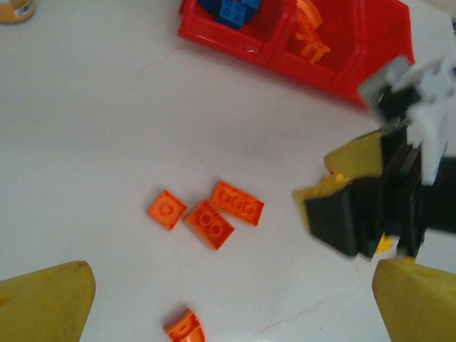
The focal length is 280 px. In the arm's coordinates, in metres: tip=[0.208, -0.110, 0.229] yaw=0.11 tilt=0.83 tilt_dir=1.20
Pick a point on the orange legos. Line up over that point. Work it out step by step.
Orange legos: at (207, 214)
Where the gripper would land: (137, 256)
Offset right in the picture ≈ 0.067 m
Offset up in the picture ≈ 0.042 m
Picture right, in the arm's axes = (cos(yaw), sin(yaw)) = (cos(0.11), sin(0.11)) = (0.994, 0.110)
Picture up, in the arm's axes = (-sin(yaw), cos(yaw)) = (-0.110, 0.994)
Move = offset right × picture right + offset up × picture up = 0.067 × (0.994, 0.110) + 0.042 × (-0.110, 0.994) = (0.062, 0.049) m
Target = tip + move = (0.208, -0.110) + (0.062, 0.049) = (0.270, -0.061) m
Length of the move = √(0.062² + 0.049²) = 0.079 m
Lined up before the move (within 0.02 m)? 0.079 ≥ 0.02, so no
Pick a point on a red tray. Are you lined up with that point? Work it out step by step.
Red tray: at (235, 39)
Where the gripper would land: (137, 256)
Offset right in the picture ≈ 0.091 m
Offset up in the picture ≈ 0.254 m
Picture right, in the arm's axes = (cos(yaw), sin(yaw)) = (cos(0.11), sin(0.11)) = (0.994, 0.110)
Picture up, in the arm's axes = (-sin(yaw), cos(yaw)) = (-0.110, 0.994)
Move = offset right × picture right + offset up × picture up = 0.091 × (0.994, 0.110) + 0.254 × (-0.110, 0.994) = (0.063, 0.262) m
Target = tip + move = (0.208, -0.110) + (0.063, 0.262) = (0.271, 0.152) m
Length of the move = √(0.063² + 0.262²) = 0.269 m
Lined up (within 0.02 m)? 0.269 ≥ 0.02, so no
